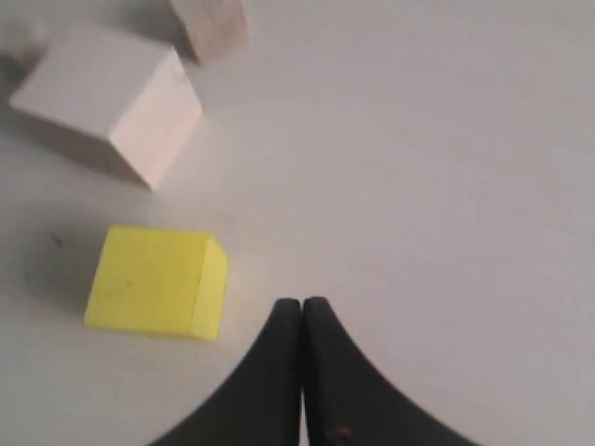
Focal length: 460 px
Input: Nudge the small wooden cube at <216, 25> a little leftward in the picture: are the wood cube at <106, 84> and the small wooden cube at <216, 25> then closer together or further apart?
Output: closer together
Input: After a left-right mirror of this image, would the wood cube at <106, 84> sit in the left or right half?
Output: right
Input: Suppose a depth sensor read the yellow cube at <160, 279> as exactly as far away as the small wooden cube at <216, 25>, and the reading for the small wooden cube at <216, 25> was accurate. Was the reading for the yellow cube at <160, 279> too high or too low?
Output: too high
Input: Could the gripper sweep through the whole left half of the photo and hit the yellow cube at <160, 279>?
Output: yes
